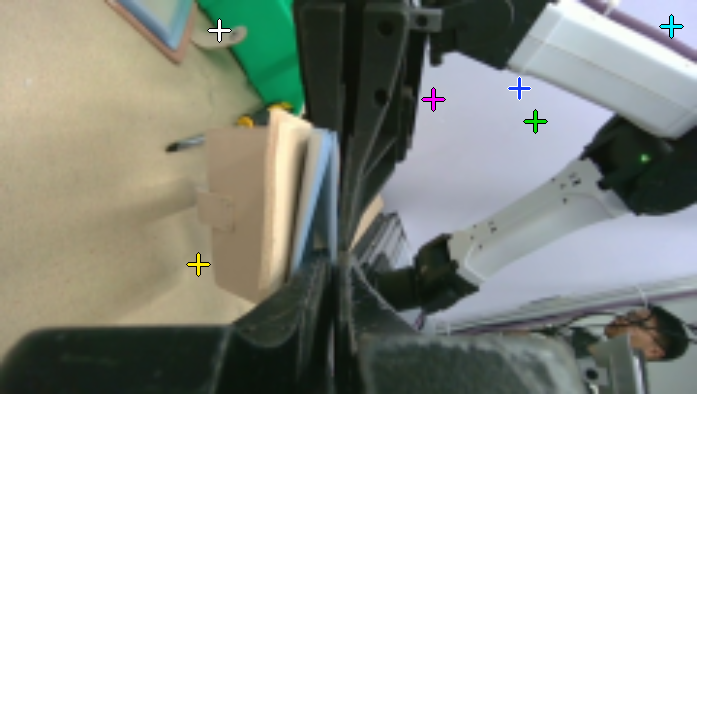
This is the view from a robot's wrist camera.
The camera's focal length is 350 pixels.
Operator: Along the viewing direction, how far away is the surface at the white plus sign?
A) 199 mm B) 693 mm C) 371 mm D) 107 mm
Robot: C
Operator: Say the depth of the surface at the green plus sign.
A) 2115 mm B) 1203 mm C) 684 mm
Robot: C
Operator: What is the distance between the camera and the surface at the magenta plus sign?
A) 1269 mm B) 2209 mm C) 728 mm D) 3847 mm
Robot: C
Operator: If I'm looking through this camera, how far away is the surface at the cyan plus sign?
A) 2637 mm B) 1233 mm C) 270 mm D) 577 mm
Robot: D
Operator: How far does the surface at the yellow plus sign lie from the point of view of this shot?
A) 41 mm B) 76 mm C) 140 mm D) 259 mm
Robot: D
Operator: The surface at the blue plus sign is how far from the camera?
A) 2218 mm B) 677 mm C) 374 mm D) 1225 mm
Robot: B
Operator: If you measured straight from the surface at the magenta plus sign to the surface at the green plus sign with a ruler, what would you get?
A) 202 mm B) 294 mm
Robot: A
